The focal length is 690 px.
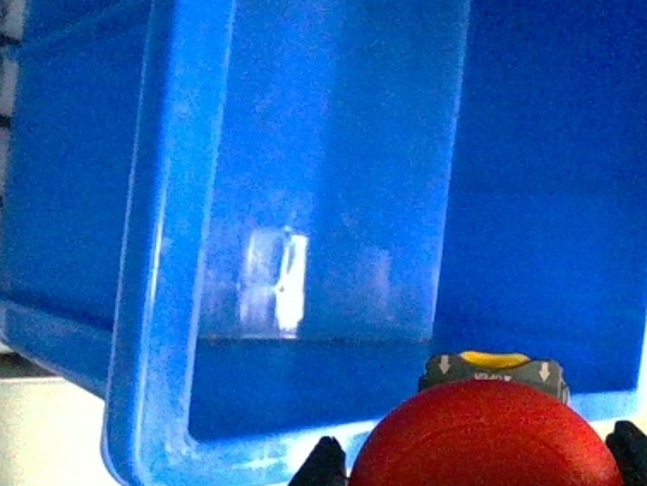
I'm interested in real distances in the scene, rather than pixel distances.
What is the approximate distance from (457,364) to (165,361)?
0.095 m

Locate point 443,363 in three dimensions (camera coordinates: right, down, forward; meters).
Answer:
(0.020, 0.020, 0.111)

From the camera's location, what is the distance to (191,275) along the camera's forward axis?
185mm

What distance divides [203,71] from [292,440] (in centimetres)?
10.9

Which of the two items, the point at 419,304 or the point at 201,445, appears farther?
the point at 419,304

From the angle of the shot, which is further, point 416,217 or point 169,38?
point 416,217

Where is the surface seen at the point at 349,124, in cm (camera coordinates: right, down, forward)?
(1.8, -7.6, 45.3)

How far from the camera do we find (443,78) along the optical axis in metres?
0.519

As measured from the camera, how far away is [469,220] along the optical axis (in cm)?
51.3

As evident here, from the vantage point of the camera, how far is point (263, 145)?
1.333 ft

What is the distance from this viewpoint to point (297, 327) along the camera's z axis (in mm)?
429

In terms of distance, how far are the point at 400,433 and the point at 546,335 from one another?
404 millimetres

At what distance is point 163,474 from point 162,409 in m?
0.017

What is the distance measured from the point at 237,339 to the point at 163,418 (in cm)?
21.9

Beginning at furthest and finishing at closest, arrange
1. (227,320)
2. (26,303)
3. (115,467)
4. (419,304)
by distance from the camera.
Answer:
(419,304), (227,320), (26,303), (115,467)

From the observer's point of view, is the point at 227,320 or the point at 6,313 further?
the point at 227,320

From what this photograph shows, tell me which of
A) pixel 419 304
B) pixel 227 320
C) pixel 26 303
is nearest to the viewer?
pixel 26 303

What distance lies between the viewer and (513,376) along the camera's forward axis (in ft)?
0.333

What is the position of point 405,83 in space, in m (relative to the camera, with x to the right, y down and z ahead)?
(0.059, -0.112, 0.489)

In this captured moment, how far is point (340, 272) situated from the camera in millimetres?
452

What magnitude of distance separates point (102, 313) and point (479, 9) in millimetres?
413

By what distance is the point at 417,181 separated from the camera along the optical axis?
50.2 centimetres

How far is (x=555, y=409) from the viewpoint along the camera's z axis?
83 mm
